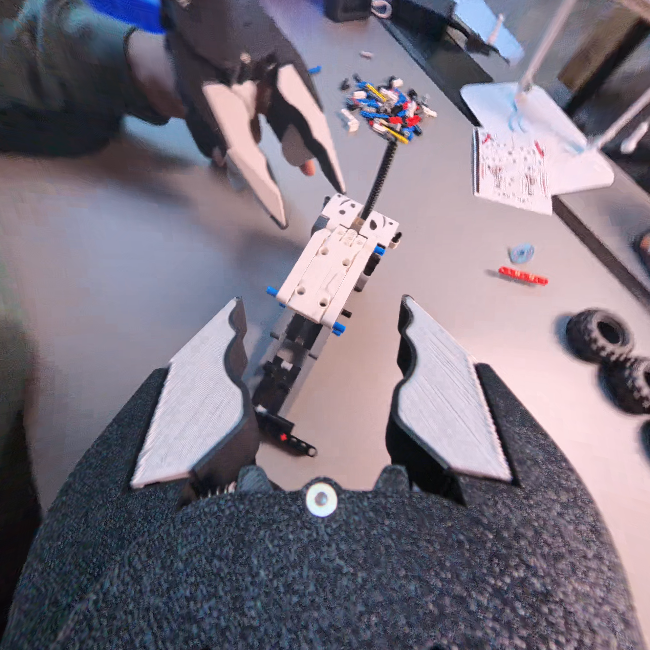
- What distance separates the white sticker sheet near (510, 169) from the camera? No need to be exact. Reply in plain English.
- From the lens, the white sticker sheet near (510, 169) is about 37 cm away.
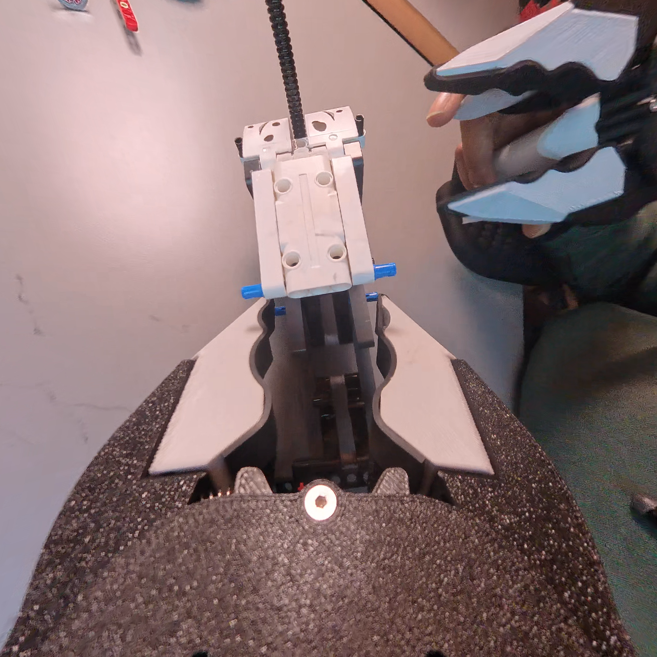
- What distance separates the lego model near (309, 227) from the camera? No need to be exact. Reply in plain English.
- From the lens, the lego model near (309, 227) is about 10 cm away.
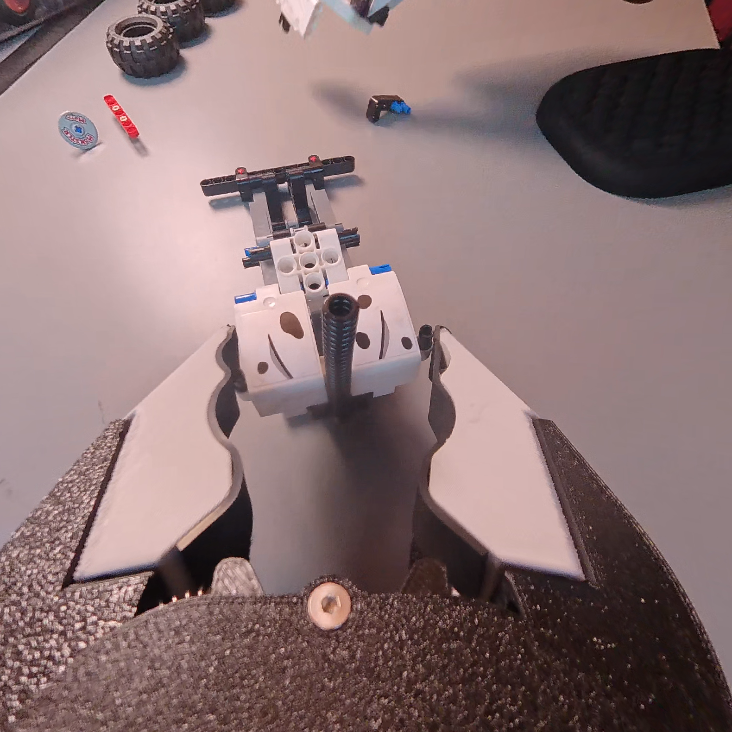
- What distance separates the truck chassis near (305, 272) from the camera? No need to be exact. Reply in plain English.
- From the lens, the truck chassis near (305, 272) is about 13 cm away.
